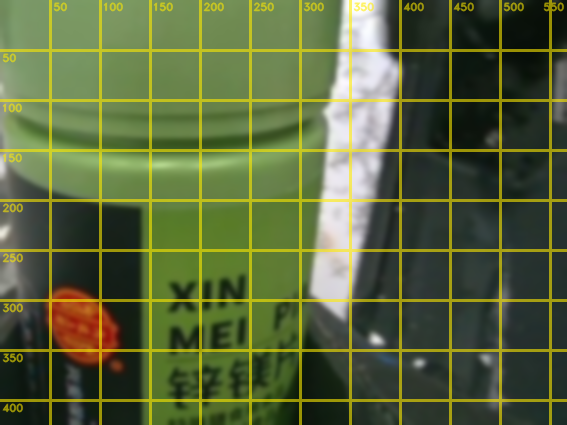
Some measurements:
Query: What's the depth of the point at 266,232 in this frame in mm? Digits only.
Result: 92
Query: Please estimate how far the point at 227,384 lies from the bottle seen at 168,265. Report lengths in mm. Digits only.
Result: 22
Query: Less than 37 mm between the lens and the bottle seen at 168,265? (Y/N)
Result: N.
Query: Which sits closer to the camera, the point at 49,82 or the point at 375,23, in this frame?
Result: point at 49,82
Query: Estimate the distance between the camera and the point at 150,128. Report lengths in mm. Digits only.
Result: 80
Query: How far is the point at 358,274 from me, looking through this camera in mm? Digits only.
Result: 359
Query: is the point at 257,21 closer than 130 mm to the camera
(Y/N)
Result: Y.
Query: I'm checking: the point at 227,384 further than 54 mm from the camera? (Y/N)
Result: Y.
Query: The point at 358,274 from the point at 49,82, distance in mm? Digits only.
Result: 290
